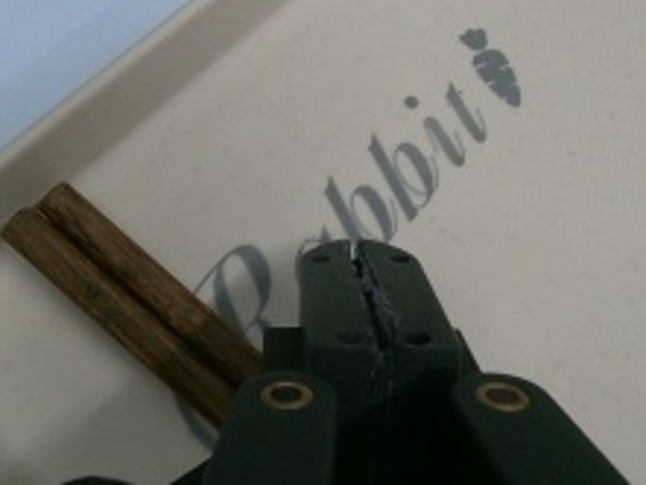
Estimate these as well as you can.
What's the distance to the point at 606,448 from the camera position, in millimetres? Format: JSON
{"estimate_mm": 114}
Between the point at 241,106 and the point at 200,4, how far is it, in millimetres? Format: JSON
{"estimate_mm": 21}
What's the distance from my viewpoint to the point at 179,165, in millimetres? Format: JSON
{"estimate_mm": 120}
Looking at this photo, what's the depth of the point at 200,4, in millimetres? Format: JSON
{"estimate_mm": 122}
